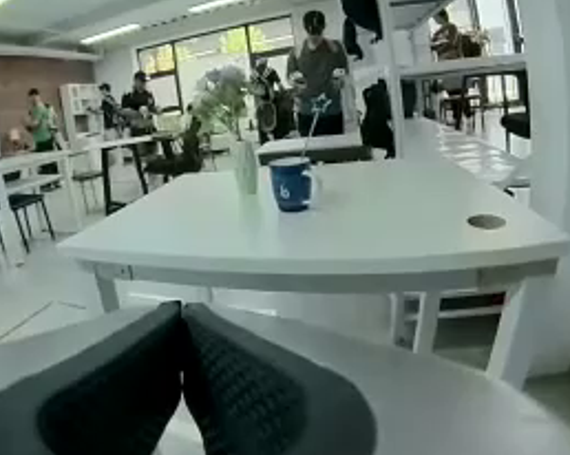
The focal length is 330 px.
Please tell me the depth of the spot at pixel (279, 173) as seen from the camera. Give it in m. It's 0.636 m away.
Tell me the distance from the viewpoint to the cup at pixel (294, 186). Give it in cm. Around 63.3 cm.
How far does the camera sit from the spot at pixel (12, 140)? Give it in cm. Close to 380.7 cm.
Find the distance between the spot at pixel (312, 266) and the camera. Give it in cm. The depth is 50.1 cm.
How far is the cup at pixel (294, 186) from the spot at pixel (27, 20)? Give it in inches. roughly 218.3 in
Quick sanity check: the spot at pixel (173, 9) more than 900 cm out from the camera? No
